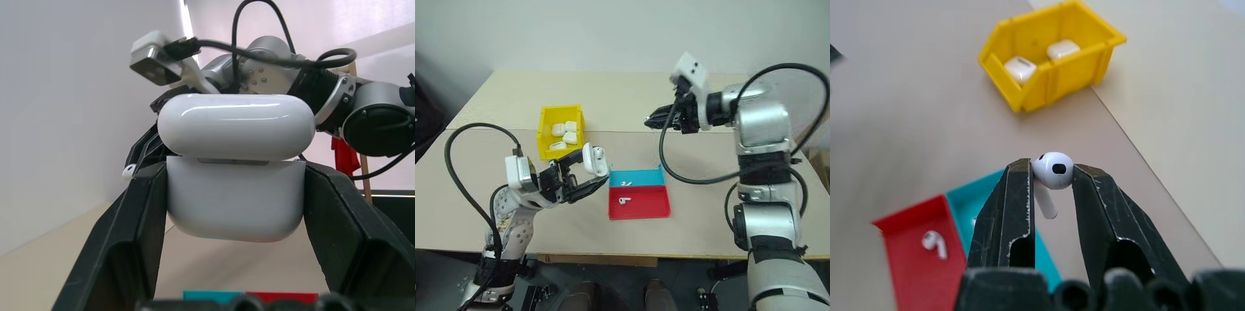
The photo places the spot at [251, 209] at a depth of 8.7 cm.
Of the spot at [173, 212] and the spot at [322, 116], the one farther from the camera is the spot at [322, 116].
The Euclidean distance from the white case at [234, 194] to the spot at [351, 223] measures 3.7 cm.
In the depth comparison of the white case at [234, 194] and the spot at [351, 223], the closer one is the spot at [351, 223].
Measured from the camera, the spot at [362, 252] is 6.1 cm away.
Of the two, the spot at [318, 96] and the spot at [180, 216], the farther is the spot at [318, 96].
